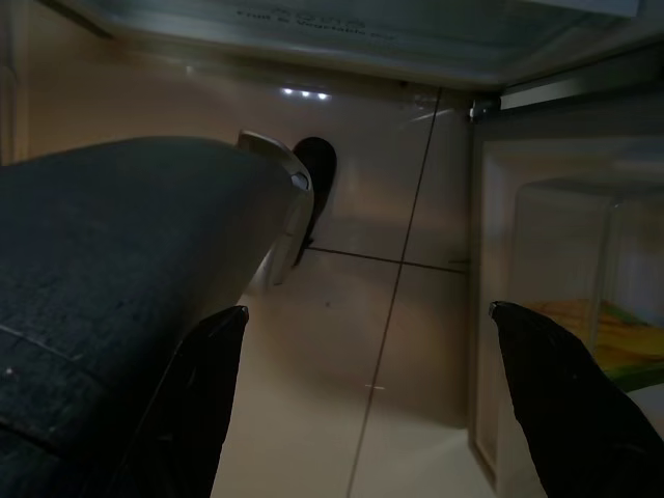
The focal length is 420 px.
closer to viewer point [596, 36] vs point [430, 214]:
point [596, 36]
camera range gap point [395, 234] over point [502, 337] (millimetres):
494
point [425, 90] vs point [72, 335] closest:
point [72, 335]
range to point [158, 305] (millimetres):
95
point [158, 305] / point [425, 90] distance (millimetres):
533
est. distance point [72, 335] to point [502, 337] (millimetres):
97
